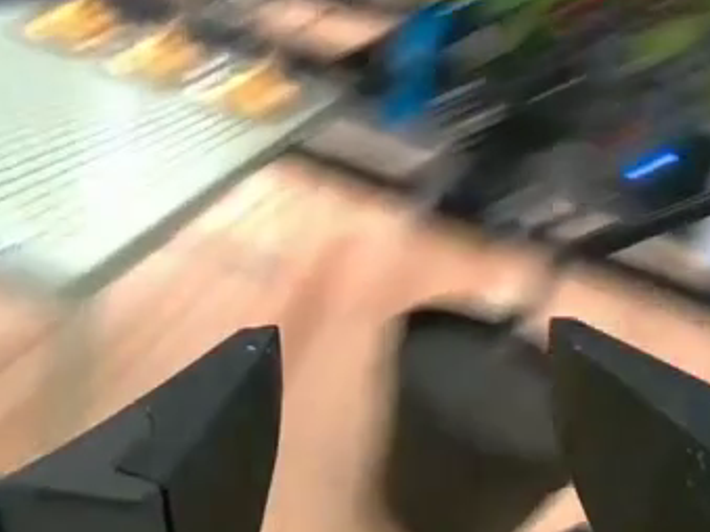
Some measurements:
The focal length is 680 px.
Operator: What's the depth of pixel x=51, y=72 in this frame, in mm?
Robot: 381 millimetres
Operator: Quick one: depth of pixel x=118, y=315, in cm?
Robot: 45.4 centimetres
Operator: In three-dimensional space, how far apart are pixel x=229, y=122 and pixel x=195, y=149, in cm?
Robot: 6.2 centimetres
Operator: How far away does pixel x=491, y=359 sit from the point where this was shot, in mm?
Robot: 373 millimetres
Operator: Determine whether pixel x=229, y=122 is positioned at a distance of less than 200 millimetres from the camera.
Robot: no
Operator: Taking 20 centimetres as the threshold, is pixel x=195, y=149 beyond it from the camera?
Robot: yes
